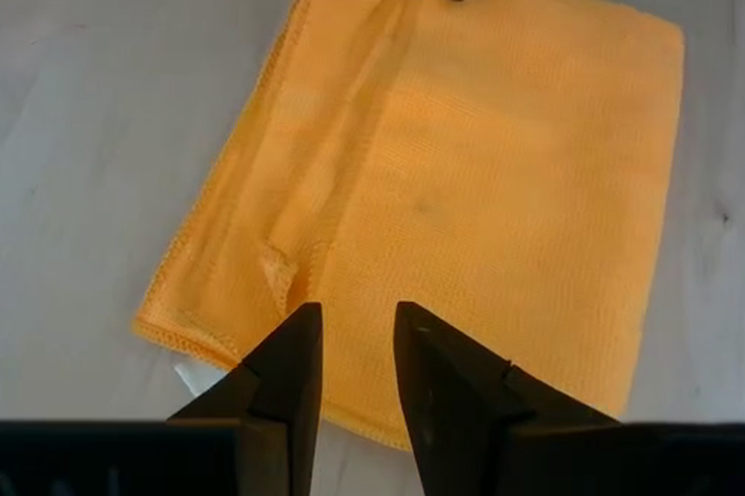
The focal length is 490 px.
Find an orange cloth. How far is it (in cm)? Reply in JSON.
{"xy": [439, 177], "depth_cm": 19.2}
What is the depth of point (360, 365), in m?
0.170
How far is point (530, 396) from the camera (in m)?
0.064
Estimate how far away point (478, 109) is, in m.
0.198
